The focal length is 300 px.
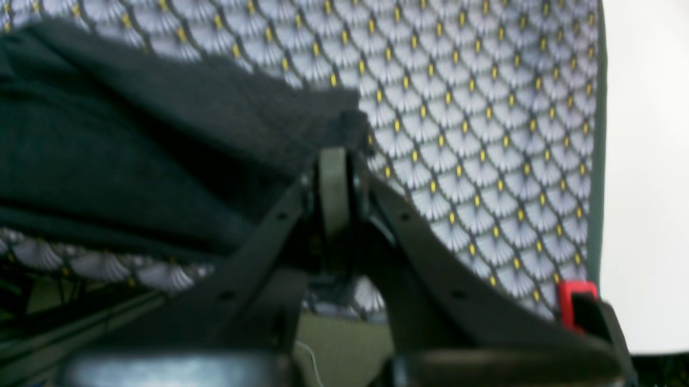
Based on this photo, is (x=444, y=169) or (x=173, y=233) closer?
(x=173, y=233)

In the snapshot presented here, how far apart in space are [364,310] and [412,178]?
0.347ft

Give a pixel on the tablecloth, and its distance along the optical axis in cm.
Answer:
[485,134], 24.9 cm

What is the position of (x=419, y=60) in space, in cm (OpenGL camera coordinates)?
(6.2, 11.3, -24.9)

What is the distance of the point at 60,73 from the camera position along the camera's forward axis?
0.584ft

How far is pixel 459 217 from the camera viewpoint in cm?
23.3

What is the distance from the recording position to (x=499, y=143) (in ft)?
0.818

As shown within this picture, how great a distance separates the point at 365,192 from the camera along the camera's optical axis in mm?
97

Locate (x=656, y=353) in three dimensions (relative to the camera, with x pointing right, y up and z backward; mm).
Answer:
(271, -139, -251)

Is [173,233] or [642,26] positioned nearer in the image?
[173,233]

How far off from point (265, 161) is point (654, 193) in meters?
0.351

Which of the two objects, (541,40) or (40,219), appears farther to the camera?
(541,40)

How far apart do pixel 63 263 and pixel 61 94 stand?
0.104 m

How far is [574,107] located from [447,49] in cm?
12.9

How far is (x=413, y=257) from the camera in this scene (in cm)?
6.8

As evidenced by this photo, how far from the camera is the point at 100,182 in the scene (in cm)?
17.8

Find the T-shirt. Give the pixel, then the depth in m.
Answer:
(134,141), 0.179 m

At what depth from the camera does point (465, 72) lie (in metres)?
0.255

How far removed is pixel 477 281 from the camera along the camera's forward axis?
61 mm
